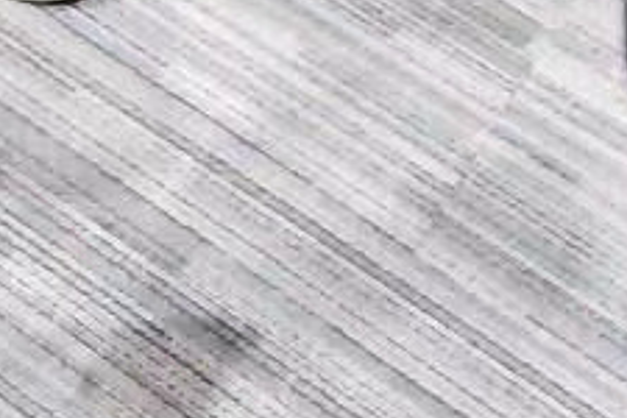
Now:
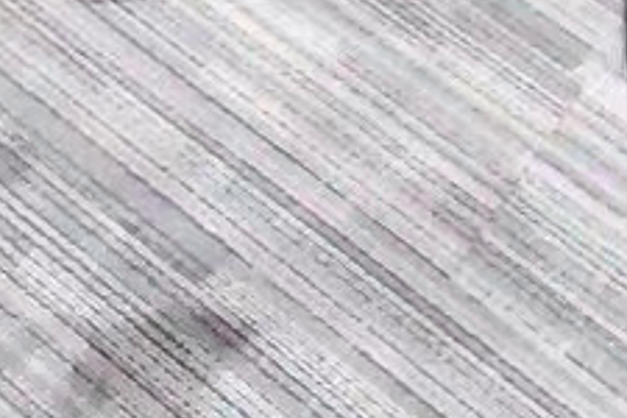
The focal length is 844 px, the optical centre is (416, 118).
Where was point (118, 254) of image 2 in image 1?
[96, 251]
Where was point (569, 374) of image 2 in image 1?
[530, 334]
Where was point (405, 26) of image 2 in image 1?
[360, 15]
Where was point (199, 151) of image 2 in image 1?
[167, 148]
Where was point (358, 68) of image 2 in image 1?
[316, 58]
